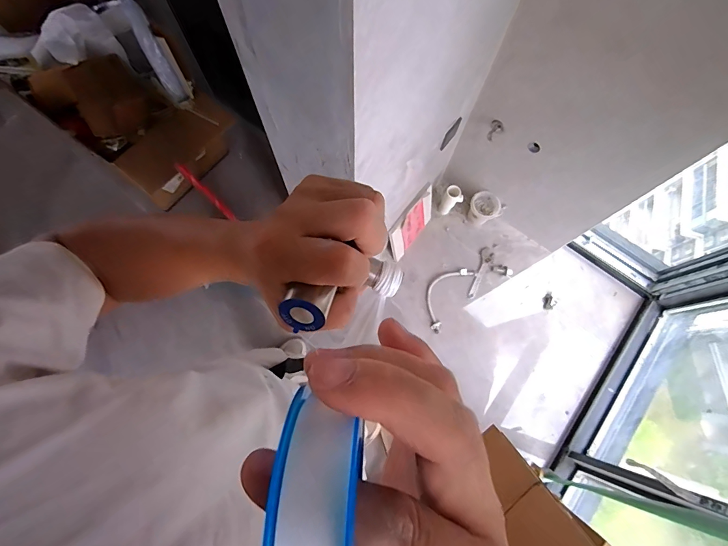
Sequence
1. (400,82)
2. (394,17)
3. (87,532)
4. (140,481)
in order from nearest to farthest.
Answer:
(87,532) → (140,481) → (394,17) → (400,82)

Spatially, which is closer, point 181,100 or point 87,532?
point 87,532

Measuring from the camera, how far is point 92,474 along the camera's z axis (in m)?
0.205

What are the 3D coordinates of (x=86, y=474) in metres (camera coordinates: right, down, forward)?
(-0.148, 0.108, 0.203)

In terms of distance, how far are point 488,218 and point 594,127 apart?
0.548 m

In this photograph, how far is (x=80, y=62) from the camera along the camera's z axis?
1.098m

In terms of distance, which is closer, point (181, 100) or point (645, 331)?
point (181, 100)

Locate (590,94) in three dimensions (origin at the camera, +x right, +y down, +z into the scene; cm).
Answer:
(64.6, -51.1, 105.2)

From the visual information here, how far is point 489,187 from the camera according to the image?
156.9cm

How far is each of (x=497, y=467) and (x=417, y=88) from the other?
3.332 ft

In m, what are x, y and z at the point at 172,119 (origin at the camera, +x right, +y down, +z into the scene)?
(-0.679, -0.548, 1.339)

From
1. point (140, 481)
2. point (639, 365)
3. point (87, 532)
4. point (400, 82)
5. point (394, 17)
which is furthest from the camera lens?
point (639, 365)

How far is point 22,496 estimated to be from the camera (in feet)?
0.590

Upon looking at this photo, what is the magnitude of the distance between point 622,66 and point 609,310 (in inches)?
39.51

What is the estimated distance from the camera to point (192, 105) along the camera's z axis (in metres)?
1.342

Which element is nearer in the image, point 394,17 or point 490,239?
point 394,17

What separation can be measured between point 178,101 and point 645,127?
1.461m

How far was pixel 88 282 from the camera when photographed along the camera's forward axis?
31.8 centimetres

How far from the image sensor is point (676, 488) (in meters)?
0.916

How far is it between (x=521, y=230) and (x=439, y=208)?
36.7 cm

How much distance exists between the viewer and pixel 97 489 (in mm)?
200

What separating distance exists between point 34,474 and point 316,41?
0.498m

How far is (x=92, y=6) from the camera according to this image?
3.598 feet
